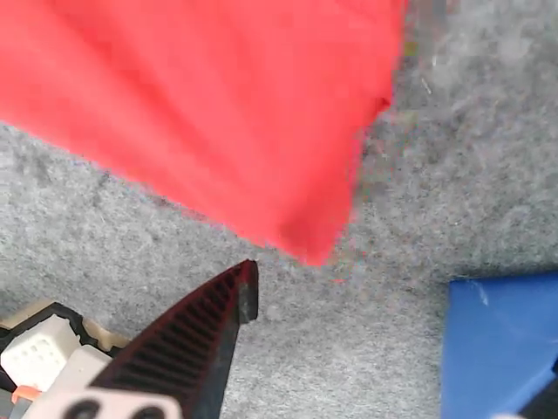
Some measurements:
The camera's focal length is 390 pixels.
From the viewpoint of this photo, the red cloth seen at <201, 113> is 14.8 cm away.
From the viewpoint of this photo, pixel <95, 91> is 14.9 cm away.
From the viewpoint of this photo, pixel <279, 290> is 20.4 cm away.
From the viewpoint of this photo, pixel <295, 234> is 17.7 cm away.
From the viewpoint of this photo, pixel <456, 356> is 18.8 cm away.
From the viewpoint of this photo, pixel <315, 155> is 15.1 cm away.
